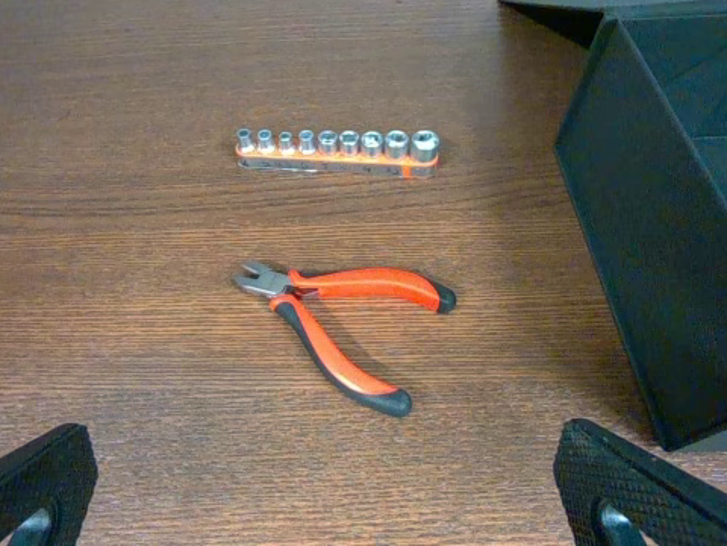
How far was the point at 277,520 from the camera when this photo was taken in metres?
0.196

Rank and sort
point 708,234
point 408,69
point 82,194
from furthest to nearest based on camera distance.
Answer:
point 408,69 > point 82,194 > point 708,234

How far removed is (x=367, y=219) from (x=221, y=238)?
83 millimetres

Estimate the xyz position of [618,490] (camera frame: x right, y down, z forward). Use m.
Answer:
(0.040, 0.034, 0.080)

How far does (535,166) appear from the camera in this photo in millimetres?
300

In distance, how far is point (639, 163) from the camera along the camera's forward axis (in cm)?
22.4

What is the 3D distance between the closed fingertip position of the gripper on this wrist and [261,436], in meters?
0.131

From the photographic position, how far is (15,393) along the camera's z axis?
223 mm

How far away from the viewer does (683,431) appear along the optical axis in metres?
0.200

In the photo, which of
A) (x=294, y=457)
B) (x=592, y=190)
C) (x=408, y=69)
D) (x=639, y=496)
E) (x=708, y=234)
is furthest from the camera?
(x=408, y=69)

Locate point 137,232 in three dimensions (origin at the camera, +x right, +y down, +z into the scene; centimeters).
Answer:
(-13.1, -2.3, 27.5)

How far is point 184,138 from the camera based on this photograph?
31.6 cm

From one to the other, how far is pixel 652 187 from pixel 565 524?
143 millimetres

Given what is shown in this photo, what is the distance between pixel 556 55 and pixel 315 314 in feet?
0.863

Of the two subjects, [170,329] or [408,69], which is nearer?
[170,329]

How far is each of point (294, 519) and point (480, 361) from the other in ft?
0.353

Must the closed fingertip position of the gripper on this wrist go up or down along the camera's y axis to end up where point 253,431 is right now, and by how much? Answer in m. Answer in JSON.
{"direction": "down", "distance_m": 0.036}

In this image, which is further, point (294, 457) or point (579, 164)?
point (579, 164)

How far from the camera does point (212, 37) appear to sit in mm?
378

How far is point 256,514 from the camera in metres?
0.197

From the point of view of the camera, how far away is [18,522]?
7.0 centimetres

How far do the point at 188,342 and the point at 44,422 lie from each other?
0.241 feet

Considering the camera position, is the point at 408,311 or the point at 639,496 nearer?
the point at 639,496

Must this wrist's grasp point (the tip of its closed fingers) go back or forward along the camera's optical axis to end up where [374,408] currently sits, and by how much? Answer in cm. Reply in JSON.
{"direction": "forward", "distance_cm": 12.1}

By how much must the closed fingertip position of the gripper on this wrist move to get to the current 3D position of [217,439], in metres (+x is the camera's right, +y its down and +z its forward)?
(-0.057, 0.040, 0.118)

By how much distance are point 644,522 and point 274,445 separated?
0.164m

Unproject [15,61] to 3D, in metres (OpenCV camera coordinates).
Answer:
(-0.274, -0.167, 0.366)
